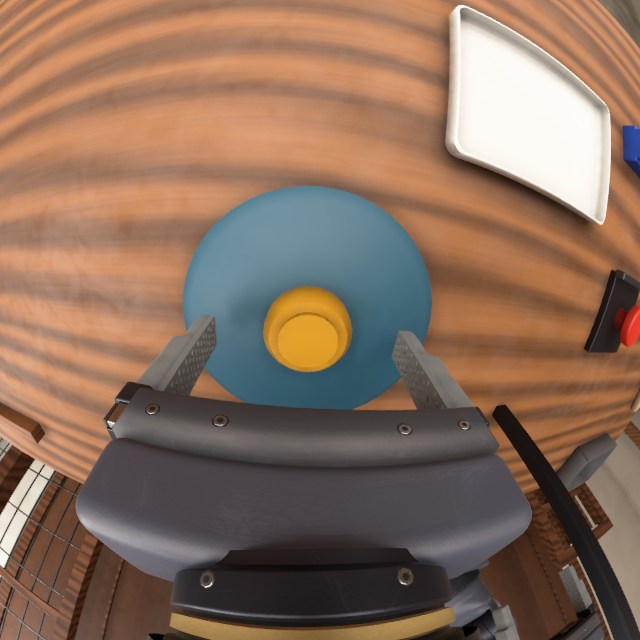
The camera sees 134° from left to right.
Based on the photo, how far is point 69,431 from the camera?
0.257 metres

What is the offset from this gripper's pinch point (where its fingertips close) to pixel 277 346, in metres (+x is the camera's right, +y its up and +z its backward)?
(-0.018, -0.005, -0.003)

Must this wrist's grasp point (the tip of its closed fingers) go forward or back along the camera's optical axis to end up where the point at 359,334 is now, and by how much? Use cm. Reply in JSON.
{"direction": "forward", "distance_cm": 2.3}

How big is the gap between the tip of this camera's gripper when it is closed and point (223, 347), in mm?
65

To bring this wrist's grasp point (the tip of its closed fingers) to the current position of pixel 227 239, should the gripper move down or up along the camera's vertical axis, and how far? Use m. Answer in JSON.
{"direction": "up", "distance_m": 0.060}

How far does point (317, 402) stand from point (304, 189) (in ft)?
0.508

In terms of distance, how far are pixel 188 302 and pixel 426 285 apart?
0.163 metres

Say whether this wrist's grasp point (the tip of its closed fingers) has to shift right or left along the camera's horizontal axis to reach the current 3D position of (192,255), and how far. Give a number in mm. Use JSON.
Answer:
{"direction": "left", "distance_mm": 82}

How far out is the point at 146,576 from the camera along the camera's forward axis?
2.272 feet

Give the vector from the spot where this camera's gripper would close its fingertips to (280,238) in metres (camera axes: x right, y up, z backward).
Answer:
(-0.015, 0.059, 0.007)

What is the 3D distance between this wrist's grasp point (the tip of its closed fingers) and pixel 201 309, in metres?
0.074

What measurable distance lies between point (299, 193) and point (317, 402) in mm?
153

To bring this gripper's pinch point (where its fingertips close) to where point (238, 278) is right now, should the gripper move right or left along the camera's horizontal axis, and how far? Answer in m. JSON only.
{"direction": "left", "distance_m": 0.043}

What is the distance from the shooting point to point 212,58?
116 millimetres

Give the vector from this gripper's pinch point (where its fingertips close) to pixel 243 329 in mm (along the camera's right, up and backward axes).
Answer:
(-44, 4, -17)

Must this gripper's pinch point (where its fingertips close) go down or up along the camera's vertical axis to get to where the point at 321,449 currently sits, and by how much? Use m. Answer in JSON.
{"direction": "down", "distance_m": 0.021}

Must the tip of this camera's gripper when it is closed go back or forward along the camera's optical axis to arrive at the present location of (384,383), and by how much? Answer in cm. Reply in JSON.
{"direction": "forward", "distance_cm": 4.2}

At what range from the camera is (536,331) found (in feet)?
0.720

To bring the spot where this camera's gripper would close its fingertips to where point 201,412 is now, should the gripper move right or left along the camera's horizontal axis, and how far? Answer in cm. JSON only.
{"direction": "left", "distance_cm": 2.4}

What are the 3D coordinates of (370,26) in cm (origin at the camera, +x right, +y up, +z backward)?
(3.5, 20.6, -10.9)
